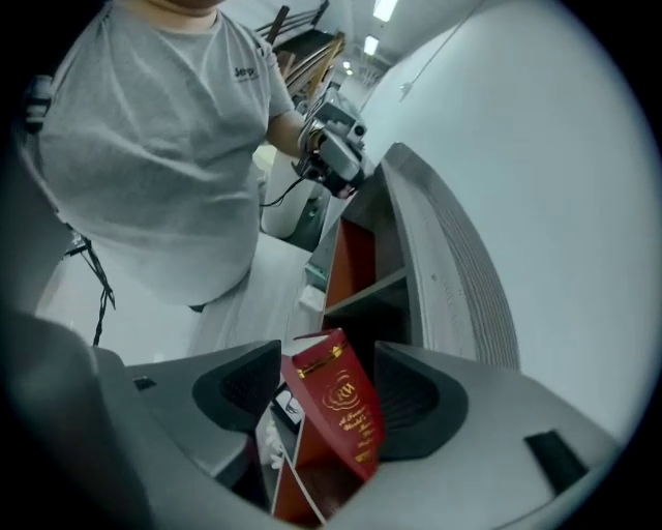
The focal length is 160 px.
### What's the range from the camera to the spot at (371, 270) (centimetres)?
42 centimetres.

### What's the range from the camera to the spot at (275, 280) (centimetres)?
64 centimetres.

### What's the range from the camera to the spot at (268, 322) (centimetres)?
55 centimetres.

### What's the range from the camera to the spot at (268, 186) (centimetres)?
89 centimetres.

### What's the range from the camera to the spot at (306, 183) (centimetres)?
84 centimetres.

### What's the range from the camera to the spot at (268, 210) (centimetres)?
98 centimetres.

